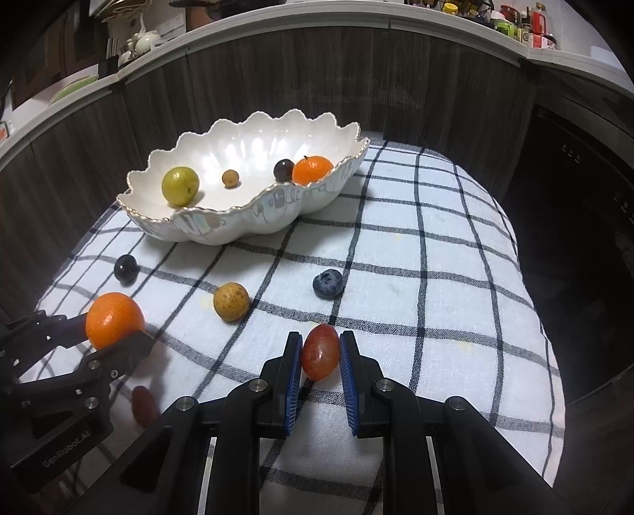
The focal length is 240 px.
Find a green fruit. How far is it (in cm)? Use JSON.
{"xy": [179, 186], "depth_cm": 23.1}
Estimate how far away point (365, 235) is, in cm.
21.9
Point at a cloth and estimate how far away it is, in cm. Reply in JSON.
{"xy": [434, 301], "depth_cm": 16.5}
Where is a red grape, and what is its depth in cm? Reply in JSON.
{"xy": [320, 353], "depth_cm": 11.2}
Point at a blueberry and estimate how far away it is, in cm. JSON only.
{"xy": [329, 283], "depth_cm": 16.9}
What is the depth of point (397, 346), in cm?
14.5
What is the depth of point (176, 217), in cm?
14.2
